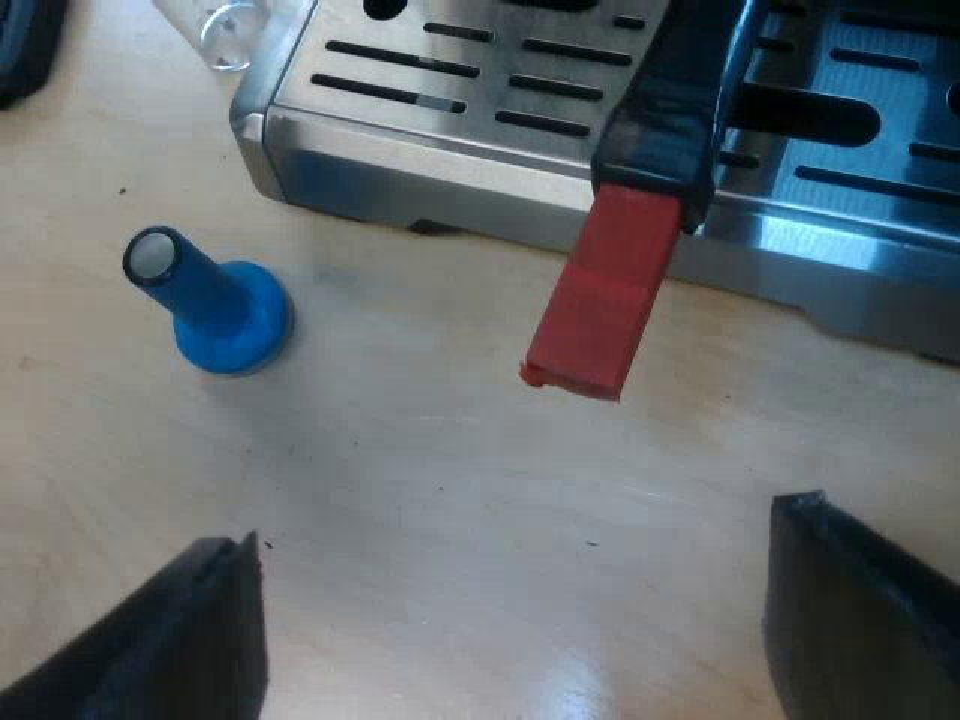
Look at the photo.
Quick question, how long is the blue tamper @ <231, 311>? 72 mm
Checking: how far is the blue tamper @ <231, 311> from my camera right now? 374 mm
